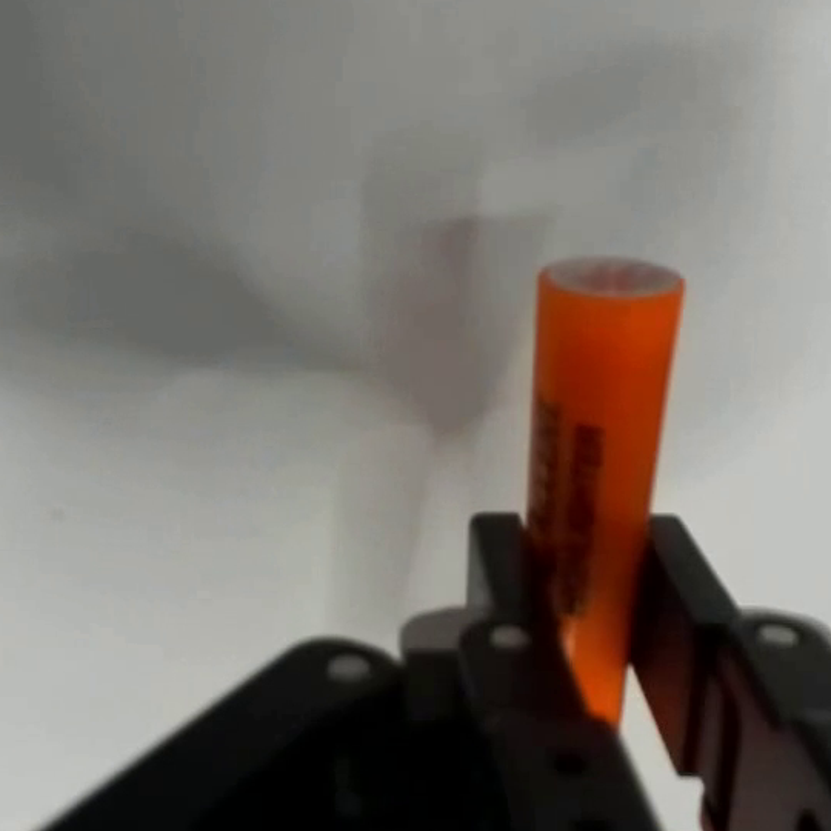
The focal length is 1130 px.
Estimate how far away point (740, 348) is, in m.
0.21
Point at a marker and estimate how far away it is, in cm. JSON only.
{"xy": [607, 400], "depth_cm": 14.6}
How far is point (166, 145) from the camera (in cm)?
16.2
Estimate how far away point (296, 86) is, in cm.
16.1
